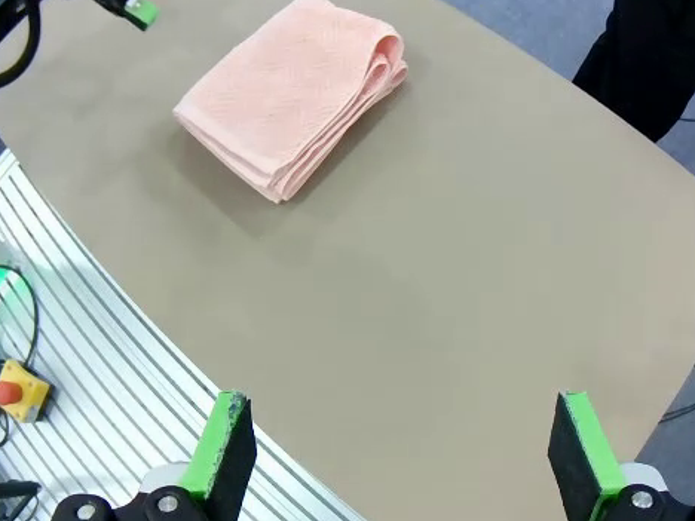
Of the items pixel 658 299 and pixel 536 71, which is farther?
pixel 536 71

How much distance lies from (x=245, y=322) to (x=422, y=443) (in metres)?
0.242

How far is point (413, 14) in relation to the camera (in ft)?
2.344

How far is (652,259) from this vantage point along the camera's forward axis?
586mm

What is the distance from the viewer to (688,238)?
58.8 centimetres

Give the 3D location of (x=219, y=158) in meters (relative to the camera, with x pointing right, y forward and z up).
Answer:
(-0.157, 0.635, 0.123)

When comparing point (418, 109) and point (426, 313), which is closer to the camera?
point (426, 313)

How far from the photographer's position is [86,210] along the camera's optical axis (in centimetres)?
68.0

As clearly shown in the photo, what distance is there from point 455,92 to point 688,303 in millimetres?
403

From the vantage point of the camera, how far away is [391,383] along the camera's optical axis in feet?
1.905

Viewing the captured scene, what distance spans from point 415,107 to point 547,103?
177mm

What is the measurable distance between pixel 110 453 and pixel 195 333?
0.300 metres

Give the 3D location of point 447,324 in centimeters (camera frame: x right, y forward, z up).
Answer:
(11.1, 59.2, -7.2)

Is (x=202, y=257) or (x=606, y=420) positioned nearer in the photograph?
(x=606, y=420)

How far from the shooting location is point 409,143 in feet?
2.156

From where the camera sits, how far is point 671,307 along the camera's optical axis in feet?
1.861

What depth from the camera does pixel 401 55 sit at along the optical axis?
650 millimetres

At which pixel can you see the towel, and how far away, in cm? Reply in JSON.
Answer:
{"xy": [297, 89], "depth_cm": 63.5}
